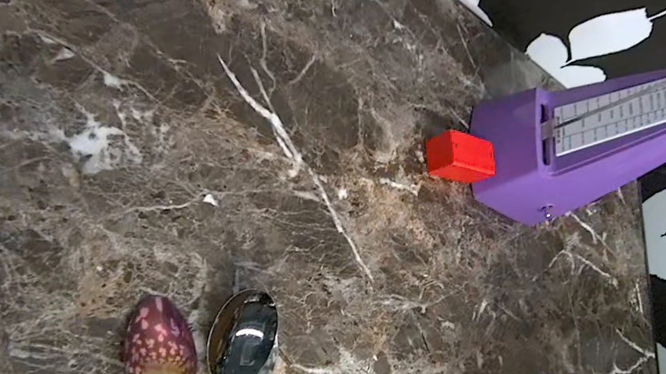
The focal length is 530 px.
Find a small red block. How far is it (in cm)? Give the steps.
Pixel: (458, 156)
Edge pixels: (425, 149), (494, 164)
Span in the image = √((494 - 425)² + (164 - 149)²) = 71 px
Real span ≈ 6.3 cm
Distance from the camera = focal length · real span / span in the image = 530 · 6.3 / 71 = 47.0 cm
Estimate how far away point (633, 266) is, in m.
0.721
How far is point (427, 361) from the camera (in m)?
0.409
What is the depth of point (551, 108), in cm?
46.6
